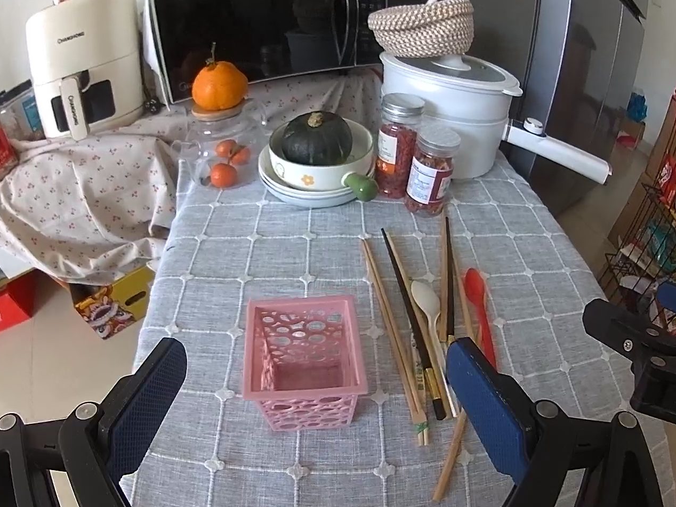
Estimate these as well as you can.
How about the dark squash, does it exceed 22 cm across?
A: Yes B: No
B

Quick one: the pink basket or the microwave, which is farther out from the camera?
A: the pink basket B: the microwave
B

Which has the lower depth value, the grey checked cloth or the black chopstick at (x=403, y=289)?
A: the grey checked cloth B: the black chopstick
A

